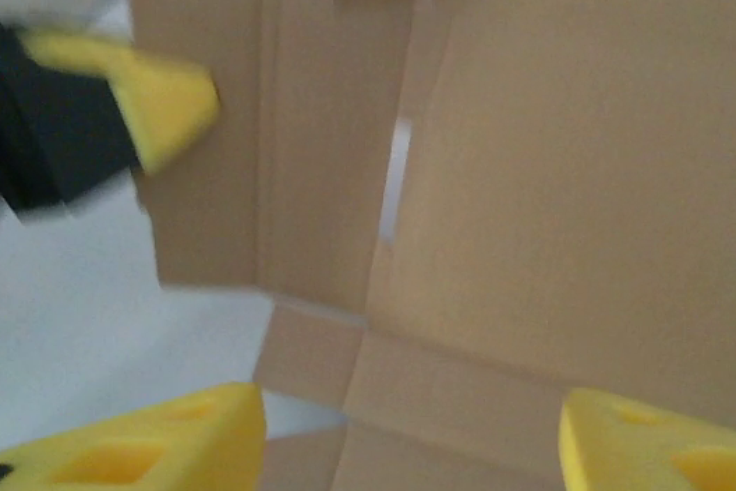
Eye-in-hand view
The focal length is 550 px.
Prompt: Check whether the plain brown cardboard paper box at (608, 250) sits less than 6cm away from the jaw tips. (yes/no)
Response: no

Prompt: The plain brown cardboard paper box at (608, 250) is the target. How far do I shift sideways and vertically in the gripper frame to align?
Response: right 7.6cm, then down 3.5cm

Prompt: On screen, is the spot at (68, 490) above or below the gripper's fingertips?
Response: below

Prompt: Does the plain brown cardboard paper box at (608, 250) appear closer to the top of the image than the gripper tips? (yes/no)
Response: yes

